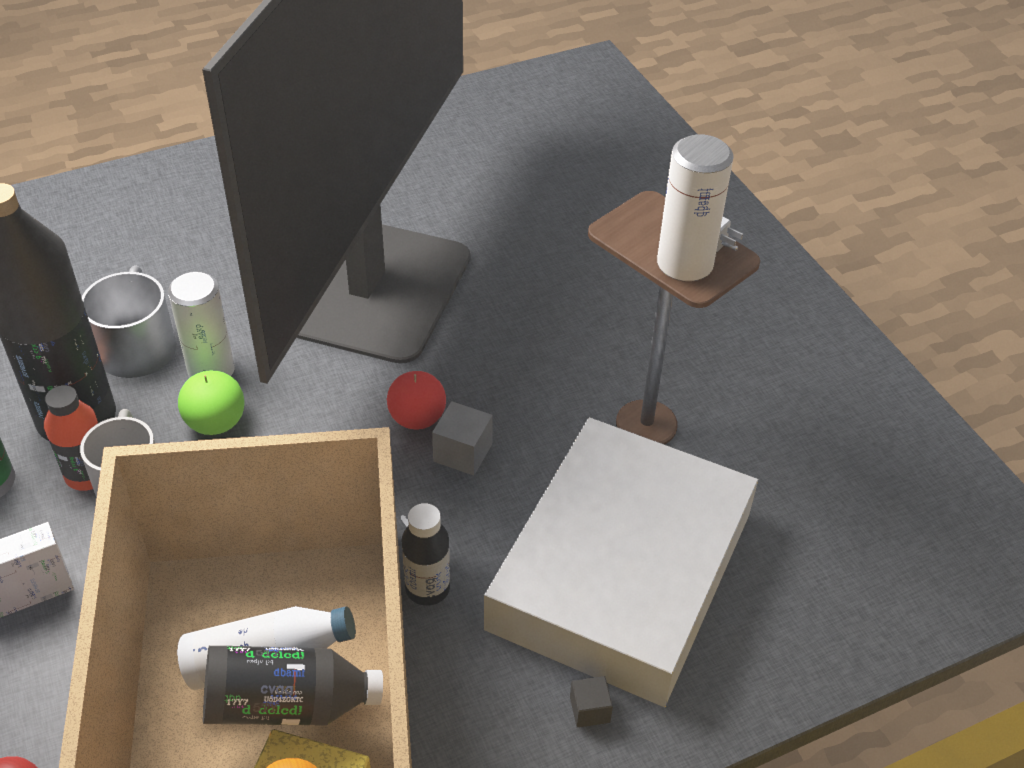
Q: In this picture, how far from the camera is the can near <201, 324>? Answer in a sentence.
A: The can near <201, 324> sits about 1.36 m away.
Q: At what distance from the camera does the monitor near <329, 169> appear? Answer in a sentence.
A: I'd estimate 1.28 m.
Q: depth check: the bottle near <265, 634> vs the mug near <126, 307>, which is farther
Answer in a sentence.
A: The mug lies farther out.
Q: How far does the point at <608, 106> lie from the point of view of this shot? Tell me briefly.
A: Close to 1.82 m.
